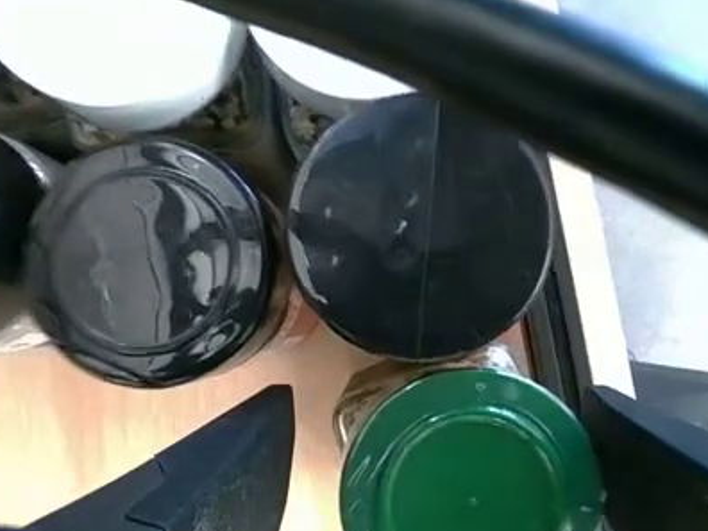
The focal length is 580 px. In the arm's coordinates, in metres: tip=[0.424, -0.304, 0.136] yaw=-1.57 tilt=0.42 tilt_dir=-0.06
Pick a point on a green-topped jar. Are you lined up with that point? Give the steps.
Green-topped jar: at (469, 496)
Where the gripper would land: (438, 406)
Offset right in the image ≈ 0.002 m
Offset up in the image ≈ -0.012 m
Image right, in the arm's axes = (cos(yaw), sin(yaw)) = (cos(-1.57), sin(-1.57)) = (0.001, -1.000)
Image up, in the arm's axes = (-sin(yaw), cos(yaw)) = (1.000, 0.001)
Move = offset right * image right + offset up * image up = 0.002 * (0.001, -1.000) + (-0.012) * (1.000, 0.001) = (-0.012, -0.002) m
Goal = tip + move = (0.424, -0.304) + (-0.012, -0.002) = (0.412, -0.306) m
Length of the move = sqrt((-0.012)^2 + (-0.002)^2) = 0.012 m
Lined up (within 0.02 m)? 0.012 < 0.02, so yes
